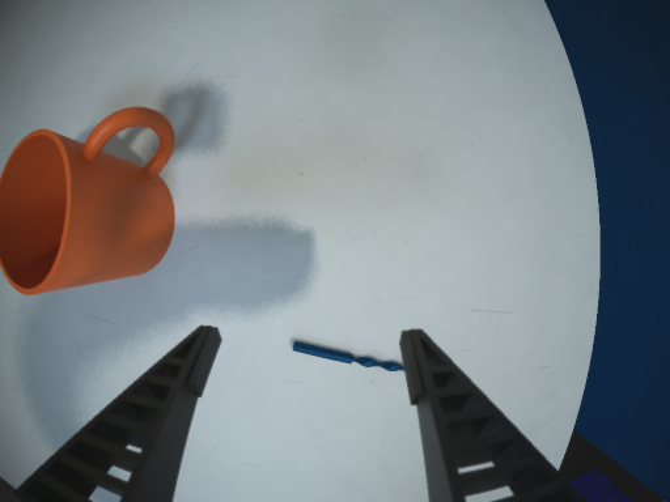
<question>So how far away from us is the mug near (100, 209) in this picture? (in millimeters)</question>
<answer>108 millimeters</answer>
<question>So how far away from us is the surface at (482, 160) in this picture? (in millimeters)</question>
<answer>186 millimeters</answer>
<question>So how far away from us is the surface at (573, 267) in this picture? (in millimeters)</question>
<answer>190 millimeters</answer>
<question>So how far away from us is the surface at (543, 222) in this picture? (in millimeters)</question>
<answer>188 millimeters</answer>
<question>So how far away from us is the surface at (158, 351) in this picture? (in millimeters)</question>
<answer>186 millimeters</answer>
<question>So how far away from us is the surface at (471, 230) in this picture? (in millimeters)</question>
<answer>187 millimeters</answer>
